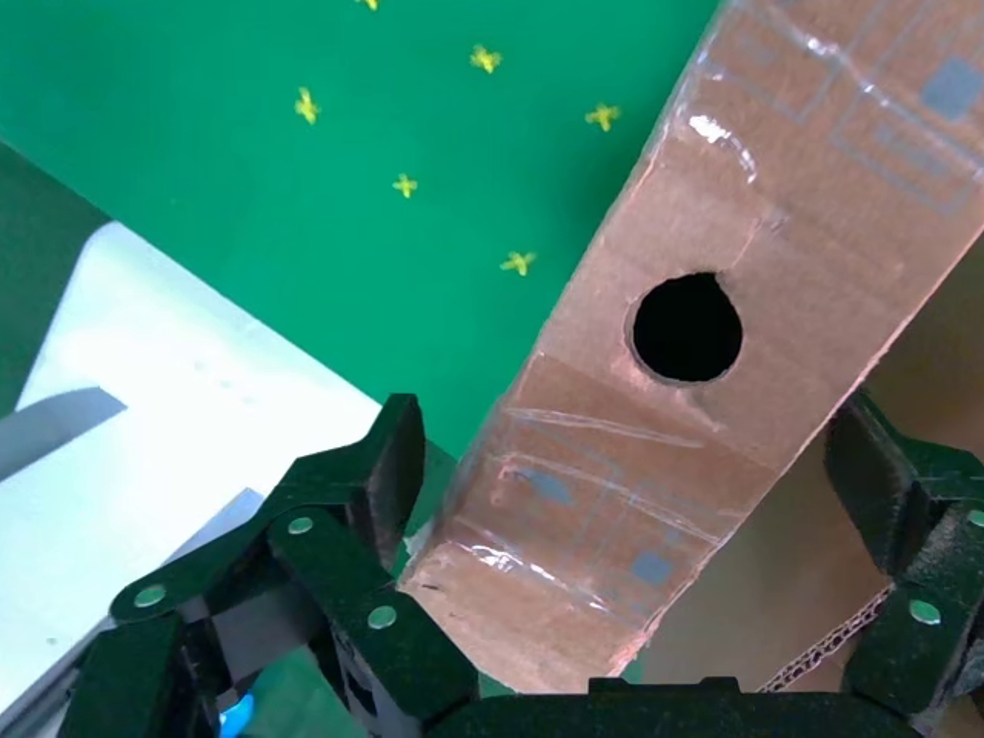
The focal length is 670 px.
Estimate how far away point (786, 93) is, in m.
0.098
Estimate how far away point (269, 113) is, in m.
0.356
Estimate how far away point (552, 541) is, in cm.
12.9
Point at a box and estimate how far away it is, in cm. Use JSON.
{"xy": [866, 114], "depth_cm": 9.8}
